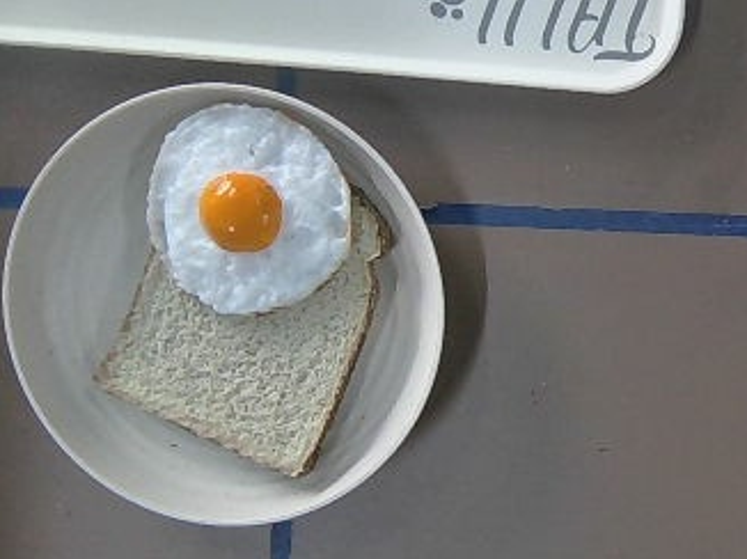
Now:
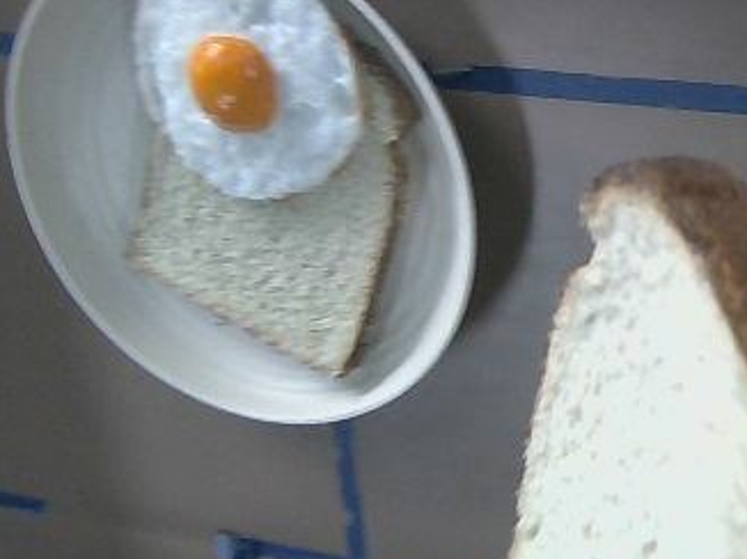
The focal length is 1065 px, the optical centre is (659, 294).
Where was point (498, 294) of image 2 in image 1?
[448, 396]
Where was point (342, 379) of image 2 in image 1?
[298, 480]
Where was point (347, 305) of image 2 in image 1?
[314, 408]
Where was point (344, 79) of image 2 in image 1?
[340, 207]
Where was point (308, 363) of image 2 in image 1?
[268, 465]
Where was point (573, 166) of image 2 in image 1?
[519, 281]
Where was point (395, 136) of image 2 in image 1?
[375, 255]
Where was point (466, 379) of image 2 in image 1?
[412, 479]
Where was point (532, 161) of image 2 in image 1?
[486, 278]
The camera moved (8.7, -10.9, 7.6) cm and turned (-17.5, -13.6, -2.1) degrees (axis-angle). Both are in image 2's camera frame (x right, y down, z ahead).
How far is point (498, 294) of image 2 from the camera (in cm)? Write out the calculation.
Same point in image 1: (448, 396)
Lens distortion: small
Without the rotation = (448, 396) rotated by (17.5, 13.6, 2.1) degrees = (706, 64)
Disparity in y = 64 - 294 = -230 px
Pixels from centre = 64 - 294 = -230 px
Depth = (focal length * move down - pixels from centre * move ahead) / disparity = (1065 * (-10.9) - (-230) * 7.6) / (-230) = (-11608.5 - (-1748)) / (-230) = -9860.5 / (-230) = 42.9 cm
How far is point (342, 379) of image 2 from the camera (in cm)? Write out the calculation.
Same point in image 1: (298, 480)
Lens distortion: small
Without the rotation = (298, 480) rotated by (17.5, 13.6, 2.1) degrees = (566, 141)
Disparity in y = 141 - 379 = -238 px
Pixels from centre = 141 - 294 = -153 px
Depth = (focal length * move down - pixels from centre * move ahead) / disparity = (1065 * (-10.9) - (-153) * 7.6) / (-238) = (-11608.5 - (-1162.8)) / (-238) = -10445.7 / (-238) = 43.9 cm
